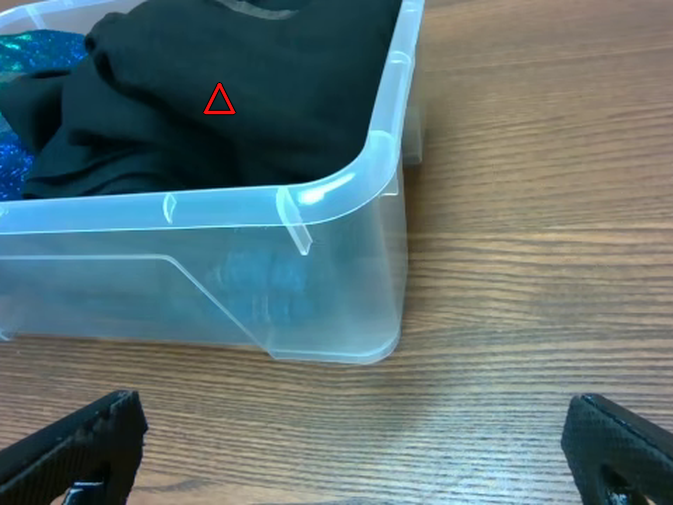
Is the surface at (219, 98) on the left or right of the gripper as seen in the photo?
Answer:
left
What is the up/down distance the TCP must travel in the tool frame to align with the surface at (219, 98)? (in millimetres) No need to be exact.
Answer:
up 49 millimeters
